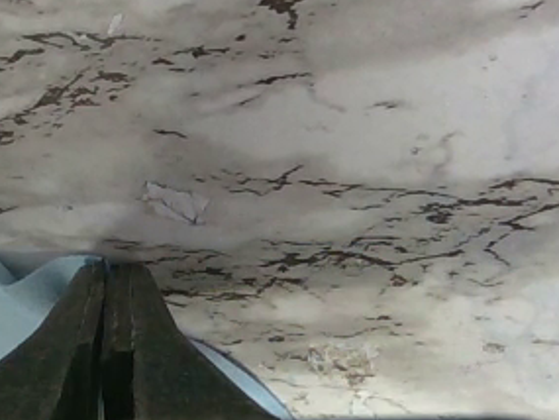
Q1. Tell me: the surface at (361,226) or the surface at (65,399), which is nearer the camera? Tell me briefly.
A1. I'd say the surface at (65,399).

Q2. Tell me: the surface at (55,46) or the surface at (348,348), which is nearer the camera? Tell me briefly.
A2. I'd say the surface at (55,46).

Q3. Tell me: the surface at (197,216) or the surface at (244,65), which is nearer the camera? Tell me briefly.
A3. I'd say the surface at (244,65).

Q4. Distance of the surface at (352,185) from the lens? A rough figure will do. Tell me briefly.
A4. Its depth is about 126 millimetres.

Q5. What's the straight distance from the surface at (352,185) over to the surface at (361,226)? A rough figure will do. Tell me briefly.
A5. I get 9 millimetres.

